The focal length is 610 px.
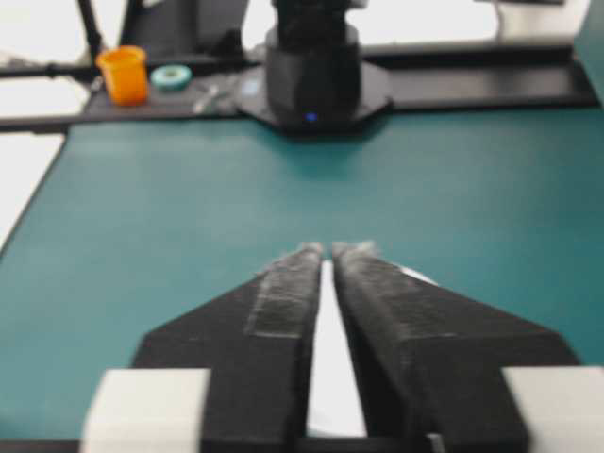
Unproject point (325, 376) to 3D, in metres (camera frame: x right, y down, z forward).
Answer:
(0.020, 0.103, 0.451)

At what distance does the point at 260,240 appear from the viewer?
1.954 feet

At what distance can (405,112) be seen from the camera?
2.570 feet

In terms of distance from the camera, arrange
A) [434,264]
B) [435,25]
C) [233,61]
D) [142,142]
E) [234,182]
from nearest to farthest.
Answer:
[434,264] < [234,182] < [142,142] < [233,61] < [435,25]

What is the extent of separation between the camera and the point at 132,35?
4.146ft

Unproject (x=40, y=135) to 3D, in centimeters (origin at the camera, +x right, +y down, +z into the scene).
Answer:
(-33.2, -12.9, 78.7)

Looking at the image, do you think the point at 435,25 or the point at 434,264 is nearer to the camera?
the point at 434,264

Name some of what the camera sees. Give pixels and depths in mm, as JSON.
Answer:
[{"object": "orange cup", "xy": [125, 73], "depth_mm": 813}]

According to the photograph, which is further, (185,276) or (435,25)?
(435,25)

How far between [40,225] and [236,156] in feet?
0.75

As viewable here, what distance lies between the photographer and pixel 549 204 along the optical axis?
621 millimetres

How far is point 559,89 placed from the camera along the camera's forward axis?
81.6 cm

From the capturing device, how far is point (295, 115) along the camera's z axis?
0.76 m

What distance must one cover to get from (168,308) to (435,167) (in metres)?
0.34

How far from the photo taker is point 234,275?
0.56 m

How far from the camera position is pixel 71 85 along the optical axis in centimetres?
89.5

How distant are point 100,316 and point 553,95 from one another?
0.61 meters

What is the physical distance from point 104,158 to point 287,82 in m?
0.24
